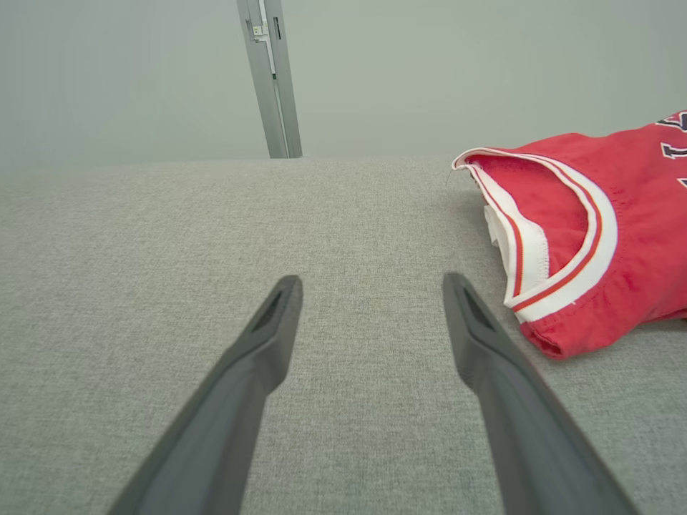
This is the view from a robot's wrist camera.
**Question:** Roughly how far is pixel 200,353 from pixel 377,397 in the actual scene?
**Answer:** Approximately 0.106 meters

**Question:** What's the distance to the garment at 653,228 from the camera position?
**Answer:** Approximately 0.199 meters

**Question:** If I'm looking through this camera, how far away is pixel 210,319?
**Answer:** Approximately 0.229 meters

